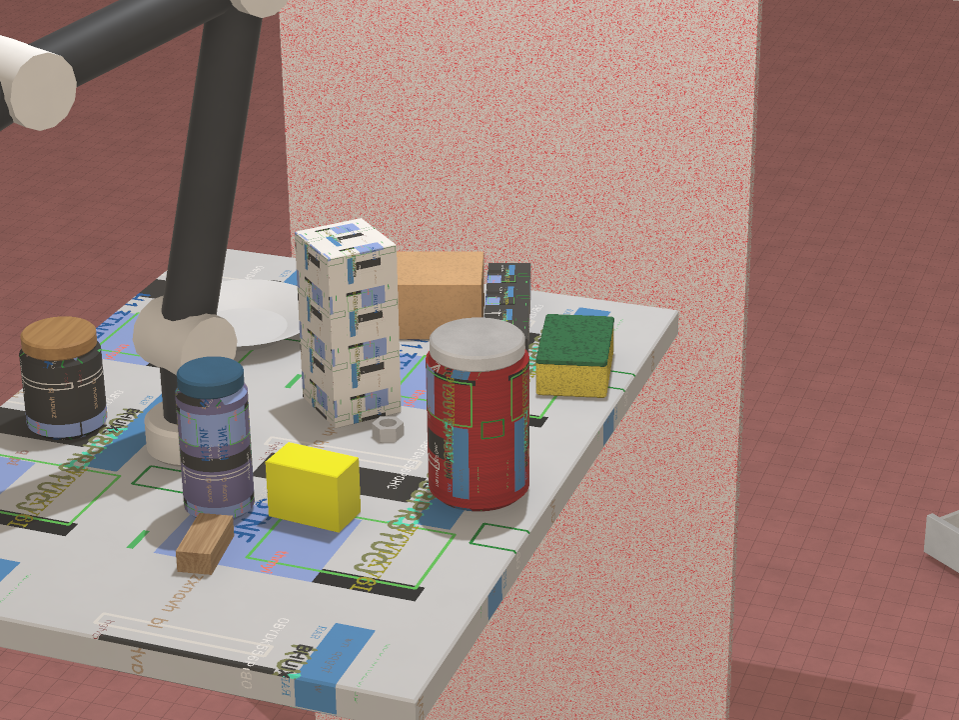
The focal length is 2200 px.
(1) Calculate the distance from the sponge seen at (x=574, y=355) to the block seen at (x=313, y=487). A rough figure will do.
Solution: 0.3 metres.
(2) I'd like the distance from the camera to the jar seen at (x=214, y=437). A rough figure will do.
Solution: 1.9 metres.
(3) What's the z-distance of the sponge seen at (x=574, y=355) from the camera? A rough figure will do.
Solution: 2.1 metres.
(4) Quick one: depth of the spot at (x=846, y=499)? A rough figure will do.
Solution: 3.7 metres.
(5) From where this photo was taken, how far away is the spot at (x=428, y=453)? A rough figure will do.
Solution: 1.9 metres.
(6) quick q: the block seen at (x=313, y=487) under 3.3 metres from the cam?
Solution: Yes.
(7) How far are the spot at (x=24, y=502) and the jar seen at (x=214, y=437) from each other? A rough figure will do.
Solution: 0.2 metres.
